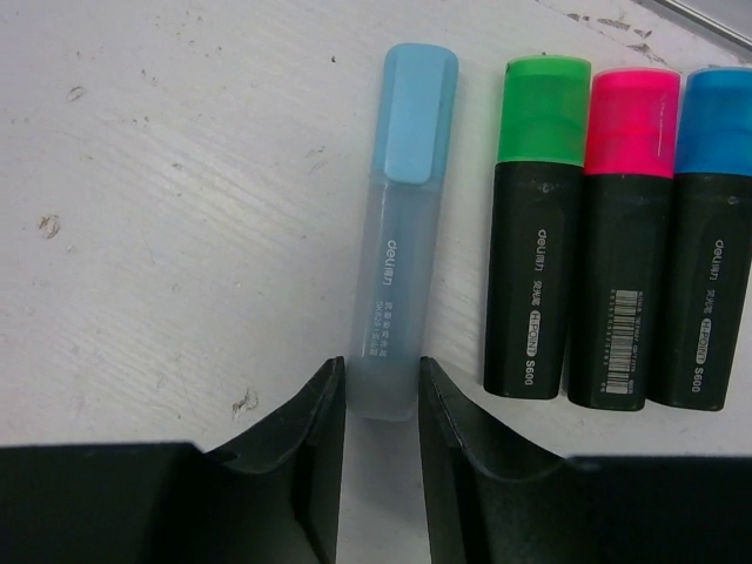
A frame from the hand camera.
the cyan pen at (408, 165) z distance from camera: 140 mm
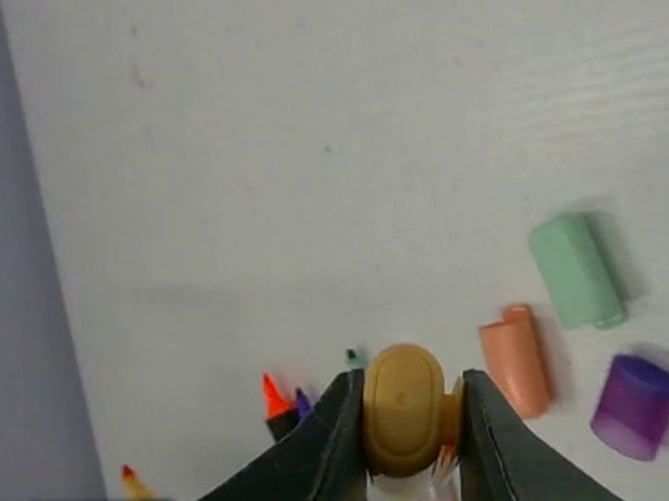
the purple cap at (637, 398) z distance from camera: 249 mm
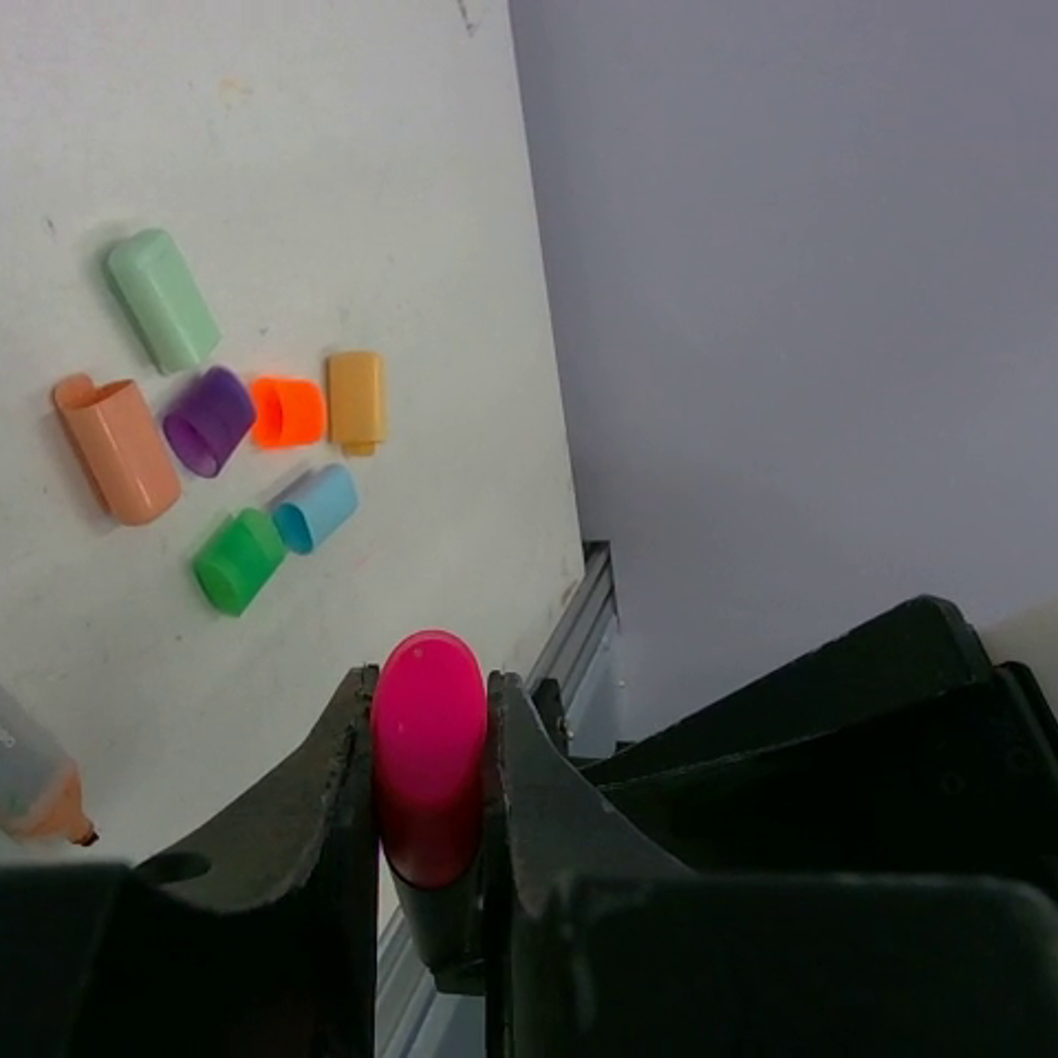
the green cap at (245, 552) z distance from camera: 302 mm
